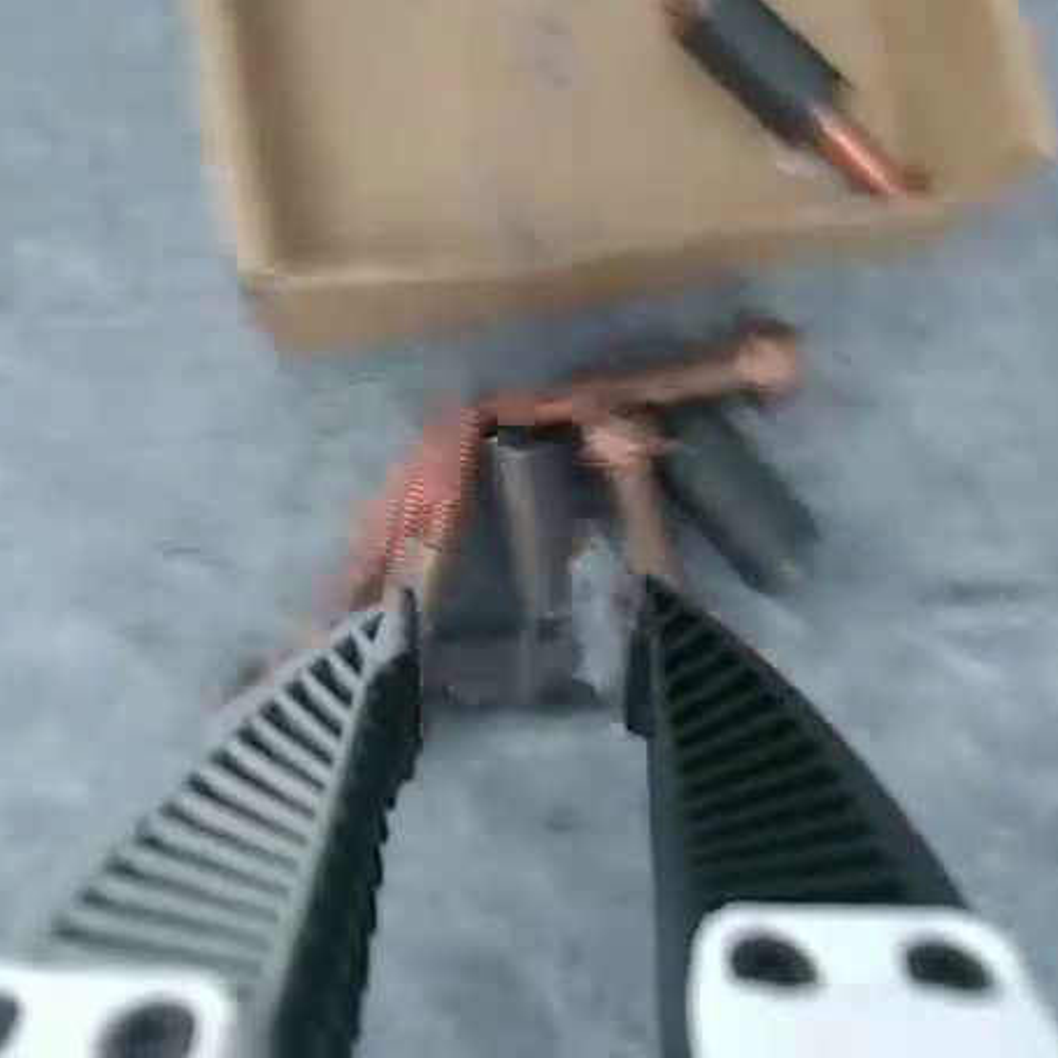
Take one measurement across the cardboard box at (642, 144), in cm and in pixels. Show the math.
Real span: about 15.2 cm
Endpoints: (208, 144), (1054, 144)
Apparent span = 1054 - 208 = 846 px
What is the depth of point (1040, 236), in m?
0.217
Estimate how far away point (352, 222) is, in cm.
22.8
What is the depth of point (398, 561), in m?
0.201
